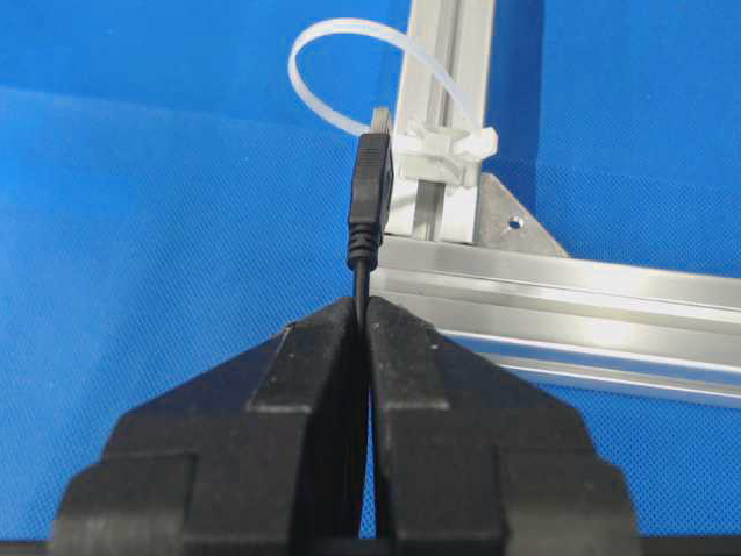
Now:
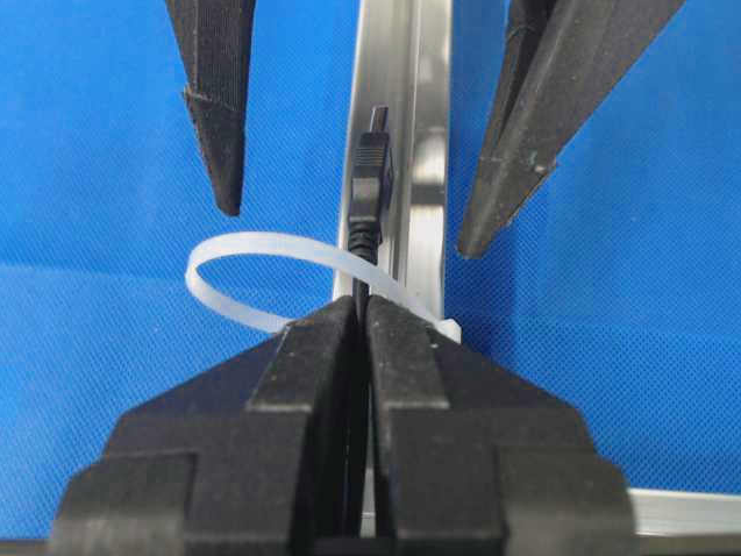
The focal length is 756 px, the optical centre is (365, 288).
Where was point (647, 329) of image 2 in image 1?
[653, 179]
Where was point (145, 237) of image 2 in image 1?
[239, 91]
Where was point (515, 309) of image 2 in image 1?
[543, 159]
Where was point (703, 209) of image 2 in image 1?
[708, 93]
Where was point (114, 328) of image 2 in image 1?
[212, 155]
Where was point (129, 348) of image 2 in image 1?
[224, 170]
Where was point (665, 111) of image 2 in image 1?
[681, 16]
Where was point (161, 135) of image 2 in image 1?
[253, 16]
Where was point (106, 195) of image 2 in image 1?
[207, 59]
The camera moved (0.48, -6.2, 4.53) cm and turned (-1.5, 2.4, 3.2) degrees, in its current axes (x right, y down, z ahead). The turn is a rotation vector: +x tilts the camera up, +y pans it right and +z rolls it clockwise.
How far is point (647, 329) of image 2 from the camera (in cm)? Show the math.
Match in image 1: (653, 179)
Lens distortion: small
Without the rotation = (653, 179) rotated by (1.5, -2.4, -3.2) degrees = (611, 146)
Disparity in y = 146 - 329 = -183 px
Pixels from centre = 146 - 288 = -142 px
Depth = (focal length * move down - pixels from centre * move ahead) / disparity = (756 * (-6.2) - (-142) * 4.53) / (-183) = (-4687.2 - (-643.26)) / (-183) = -4043.94 / (-183) = 22.1 cm
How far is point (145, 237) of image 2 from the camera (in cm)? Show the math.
Match in image 1: (239, 91)
Lens distortion: small
Without the rotation = (239, 91) rotated by (1.5, -2.4, -3.2) degrees = (194, 76)
Disparity in y = 76 - 237 = -161 px
Pixels from centre = 76 - 288 = -212 px
Depth = (focal length * move down - pixels from centre * move ahead) / disparity = (756 * (-6.2) - (-212) * 4.53) / (-161) = (-4687.2 - (-960.36)) / (-161) = -3726.84 / (-161) = 23.1 cm
